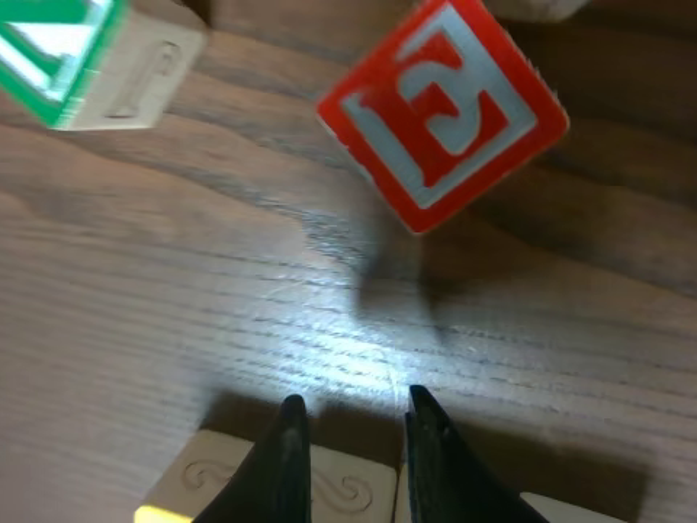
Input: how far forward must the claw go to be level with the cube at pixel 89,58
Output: 1.9cm.
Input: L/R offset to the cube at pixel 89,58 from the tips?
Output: Left 4.6cm.
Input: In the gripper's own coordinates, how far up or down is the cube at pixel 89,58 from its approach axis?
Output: Up 6.9cm.
